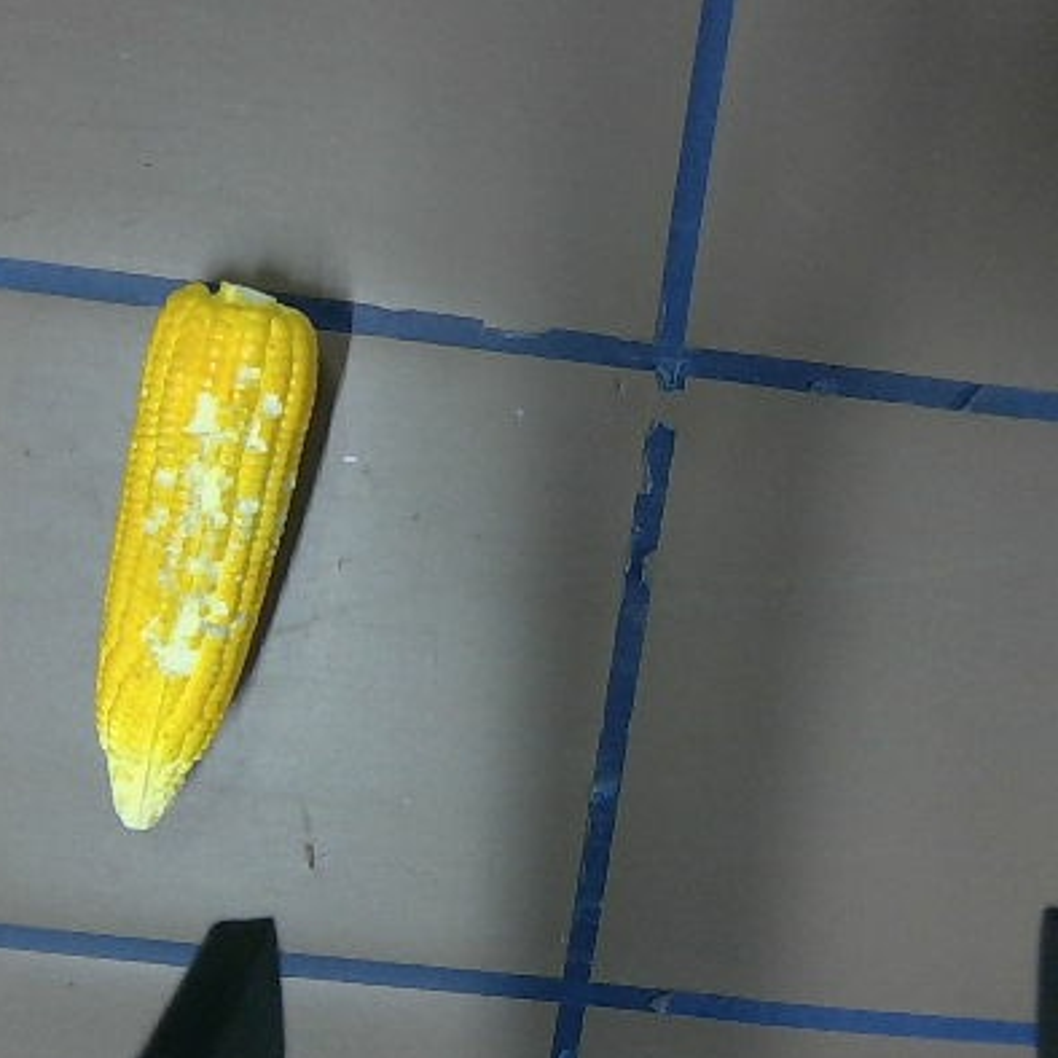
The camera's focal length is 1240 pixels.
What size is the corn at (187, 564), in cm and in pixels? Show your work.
Physical span ≈ 17.7 cm
Edge pixels: (130, 825), (249, 290)
Span in pixels = sqrt((249 - 130)^2 + (825 - 290)^2) = 548 px
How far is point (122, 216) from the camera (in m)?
0.394
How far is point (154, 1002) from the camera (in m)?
0.456
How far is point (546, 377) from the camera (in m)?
0.410
